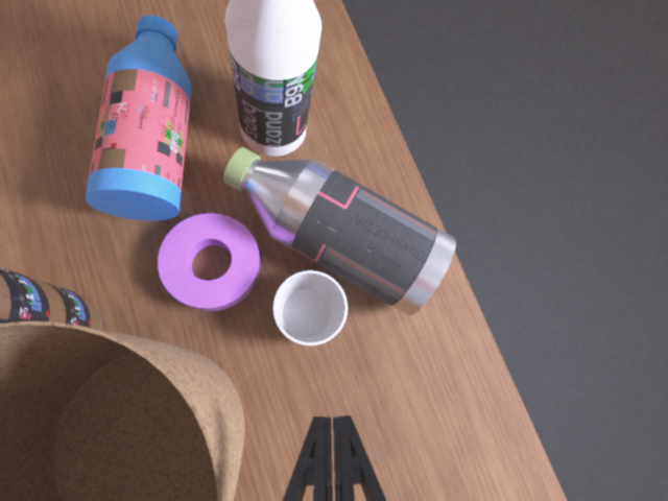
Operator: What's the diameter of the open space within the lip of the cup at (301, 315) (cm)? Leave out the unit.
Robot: 4.8
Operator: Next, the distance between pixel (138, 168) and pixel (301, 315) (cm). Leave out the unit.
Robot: 15.4
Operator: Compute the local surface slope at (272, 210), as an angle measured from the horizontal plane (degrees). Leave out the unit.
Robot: 56
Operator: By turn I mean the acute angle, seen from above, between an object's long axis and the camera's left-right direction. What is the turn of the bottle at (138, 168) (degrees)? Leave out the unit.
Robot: 89
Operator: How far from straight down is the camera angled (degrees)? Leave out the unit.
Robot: 18
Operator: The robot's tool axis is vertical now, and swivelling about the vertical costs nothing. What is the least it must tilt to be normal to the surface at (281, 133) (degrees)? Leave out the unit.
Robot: 90
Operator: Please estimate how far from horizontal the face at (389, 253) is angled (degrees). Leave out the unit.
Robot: 21
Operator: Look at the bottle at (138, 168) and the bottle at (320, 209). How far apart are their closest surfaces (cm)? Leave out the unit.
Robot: 3.1
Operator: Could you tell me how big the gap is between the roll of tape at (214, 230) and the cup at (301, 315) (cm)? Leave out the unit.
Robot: 2.1
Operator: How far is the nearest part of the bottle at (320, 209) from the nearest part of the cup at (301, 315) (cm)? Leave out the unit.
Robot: 0.6
